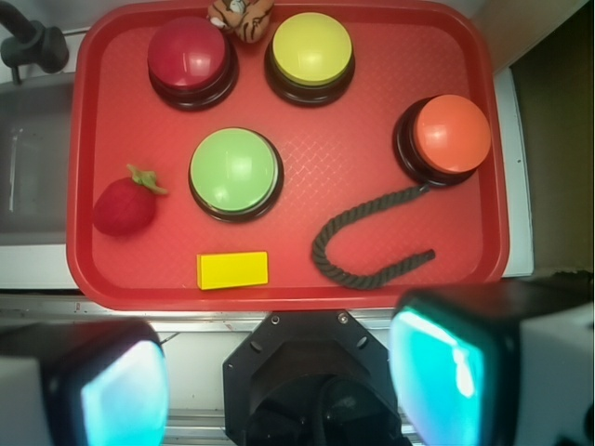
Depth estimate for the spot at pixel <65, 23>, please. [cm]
roughly 29.5 cm
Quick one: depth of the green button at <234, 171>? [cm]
roughly 25.5 cm
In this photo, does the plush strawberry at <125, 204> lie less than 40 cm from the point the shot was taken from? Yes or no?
yes
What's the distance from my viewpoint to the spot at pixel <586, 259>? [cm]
roughly 24.1 cm
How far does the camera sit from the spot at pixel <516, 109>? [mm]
roughly 296 mm
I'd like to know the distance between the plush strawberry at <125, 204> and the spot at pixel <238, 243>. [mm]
roughly 101 mm
